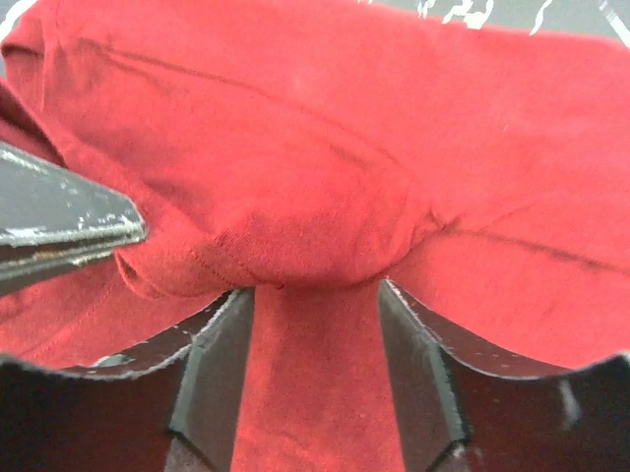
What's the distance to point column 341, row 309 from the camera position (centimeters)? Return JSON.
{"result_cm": 17.5}

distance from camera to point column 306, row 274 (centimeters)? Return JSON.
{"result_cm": 14.9}

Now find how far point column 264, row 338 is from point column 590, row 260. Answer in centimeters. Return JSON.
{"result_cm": 14.8}

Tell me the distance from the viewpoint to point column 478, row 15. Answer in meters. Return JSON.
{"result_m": 0.209}

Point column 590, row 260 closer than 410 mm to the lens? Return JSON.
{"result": true}

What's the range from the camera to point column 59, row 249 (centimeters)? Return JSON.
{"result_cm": 9.2}

